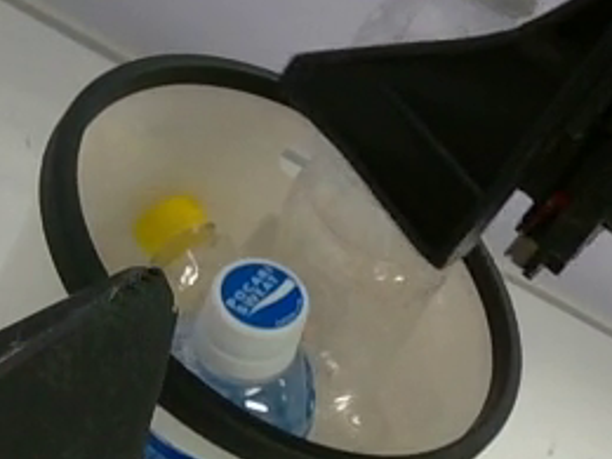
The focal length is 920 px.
depth separation point column 50, row 363 to point column 83, row 236: 16.6cm
depth separation point column 328, row 78 to point column 361, row 241: 9.6cm
depth separation point column 316, row 118 to point column 104, row 236: 14.1cm
point column 31, row 415 depth estimate: 11.4cm
point-to-point distance point column 361, row 241–point column 316, row 118: 9.9cm
